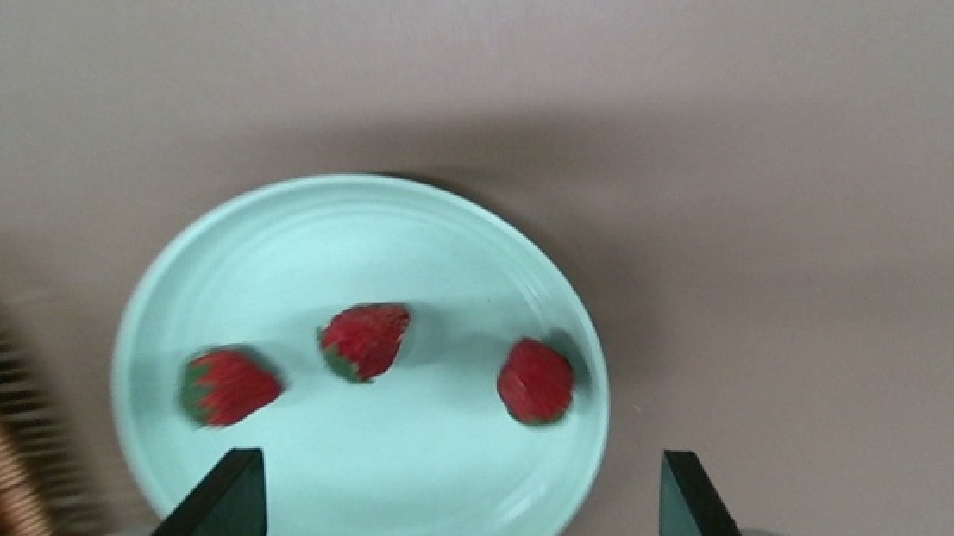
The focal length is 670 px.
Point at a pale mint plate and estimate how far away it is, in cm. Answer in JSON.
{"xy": [411, 493], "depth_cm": 30.2}
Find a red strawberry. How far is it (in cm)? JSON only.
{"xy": [539, 376], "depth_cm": 26.1}
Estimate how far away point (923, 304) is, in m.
0.287
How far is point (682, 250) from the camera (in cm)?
27.9
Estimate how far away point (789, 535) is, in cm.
31.6
